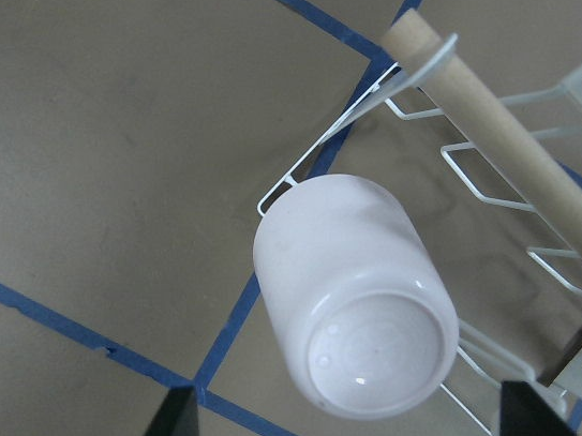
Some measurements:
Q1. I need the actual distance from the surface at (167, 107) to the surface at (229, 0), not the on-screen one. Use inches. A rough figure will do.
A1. about 3 inches

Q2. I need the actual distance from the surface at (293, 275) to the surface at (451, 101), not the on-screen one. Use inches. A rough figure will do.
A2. about 3 inches

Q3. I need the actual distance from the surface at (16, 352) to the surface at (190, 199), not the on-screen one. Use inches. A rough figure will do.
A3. about 5 inches

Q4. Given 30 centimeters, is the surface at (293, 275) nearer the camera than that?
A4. yes

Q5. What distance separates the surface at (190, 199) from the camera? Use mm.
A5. about 300 millimeters

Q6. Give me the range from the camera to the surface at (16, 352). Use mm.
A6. about 295 millimeters

